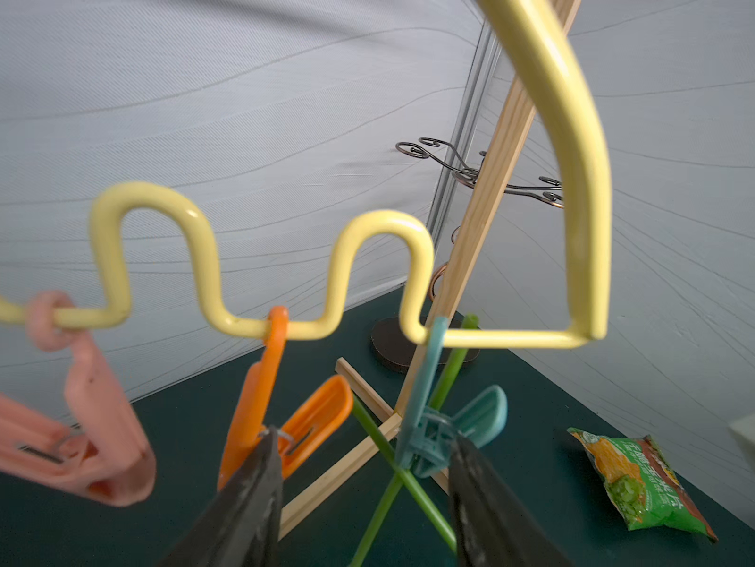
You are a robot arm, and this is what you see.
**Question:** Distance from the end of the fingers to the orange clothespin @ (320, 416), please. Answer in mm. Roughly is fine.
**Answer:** 18

